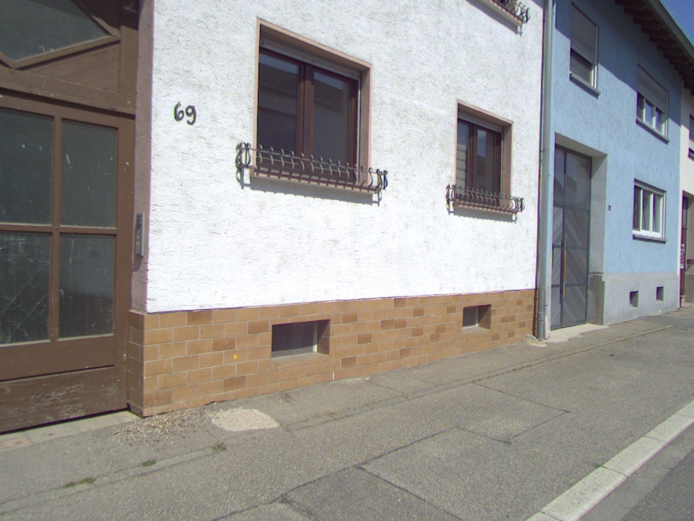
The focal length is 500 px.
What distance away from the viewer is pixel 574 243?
10.7 metres

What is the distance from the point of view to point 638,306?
492 inches

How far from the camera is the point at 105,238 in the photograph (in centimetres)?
399

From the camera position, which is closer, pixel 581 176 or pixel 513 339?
pixel 513 339

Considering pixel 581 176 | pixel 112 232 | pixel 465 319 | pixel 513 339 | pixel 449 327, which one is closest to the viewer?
pixel 112 232

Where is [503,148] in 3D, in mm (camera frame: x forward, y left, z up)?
(8074, -2473, 1713)

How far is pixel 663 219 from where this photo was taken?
14563mm

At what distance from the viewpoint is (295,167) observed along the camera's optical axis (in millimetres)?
5091

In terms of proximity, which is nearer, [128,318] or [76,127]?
[76,127]

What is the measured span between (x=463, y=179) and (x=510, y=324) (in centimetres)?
237

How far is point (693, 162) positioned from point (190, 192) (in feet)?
57.5

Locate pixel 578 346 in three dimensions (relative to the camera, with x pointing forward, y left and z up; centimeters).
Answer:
(816, -368, -132)

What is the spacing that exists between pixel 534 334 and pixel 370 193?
14.3ft

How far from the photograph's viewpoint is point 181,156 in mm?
4118

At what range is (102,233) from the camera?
156 inches

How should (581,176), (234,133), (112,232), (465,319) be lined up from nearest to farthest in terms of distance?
(112,232) → (234,133) → (465,319) → (581,176)

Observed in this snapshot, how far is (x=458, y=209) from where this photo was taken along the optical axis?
6.98 meters

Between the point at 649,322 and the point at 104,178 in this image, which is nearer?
the point at 104,178

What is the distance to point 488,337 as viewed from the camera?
7624 mm

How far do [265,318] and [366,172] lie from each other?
81.1 inches

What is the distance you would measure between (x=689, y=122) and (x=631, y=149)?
19.6 feet

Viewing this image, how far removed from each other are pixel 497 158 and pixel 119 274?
609 centimetres

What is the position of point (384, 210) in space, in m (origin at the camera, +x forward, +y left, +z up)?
(5.91, -0.43, 0.57)
